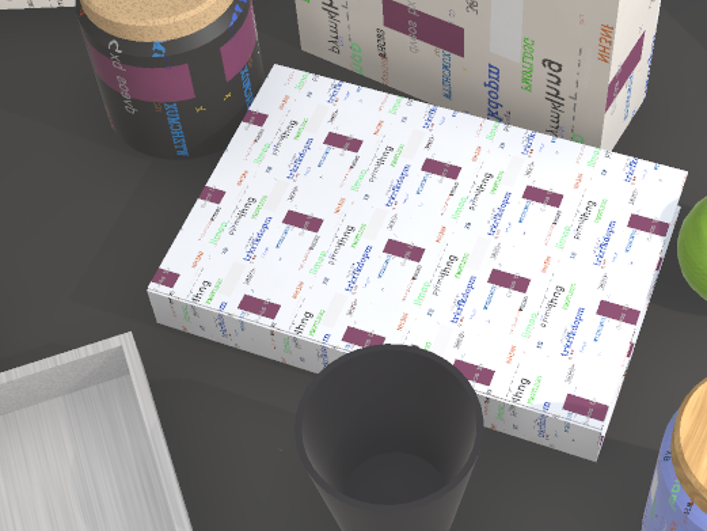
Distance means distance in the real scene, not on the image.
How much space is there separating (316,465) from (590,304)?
0.157m

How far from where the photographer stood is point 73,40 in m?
0.831

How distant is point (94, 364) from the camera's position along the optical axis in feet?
2.229

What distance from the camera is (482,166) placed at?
0.721m

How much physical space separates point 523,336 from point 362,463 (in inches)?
3.74

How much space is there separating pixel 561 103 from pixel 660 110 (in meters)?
0.078

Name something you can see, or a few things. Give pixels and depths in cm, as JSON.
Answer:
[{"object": "book", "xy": [426, 250], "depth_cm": 69.4}, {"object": "jar", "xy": [170, 35], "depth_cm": 69.5}, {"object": "cup", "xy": [390, 446], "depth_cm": 65.8}]

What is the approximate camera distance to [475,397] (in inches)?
23.37

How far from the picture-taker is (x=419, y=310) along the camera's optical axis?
67.5 cm

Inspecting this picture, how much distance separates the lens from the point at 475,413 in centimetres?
58.9

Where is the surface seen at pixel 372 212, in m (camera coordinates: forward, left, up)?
(0.709, -0.009, 0.026)

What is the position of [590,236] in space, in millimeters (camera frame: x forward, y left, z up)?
(693, -115, 14)

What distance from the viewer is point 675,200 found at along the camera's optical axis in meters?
0.702

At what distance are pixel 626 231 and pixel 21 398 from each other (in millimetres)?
302

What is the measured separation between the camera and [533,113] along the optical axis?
743 millimetres
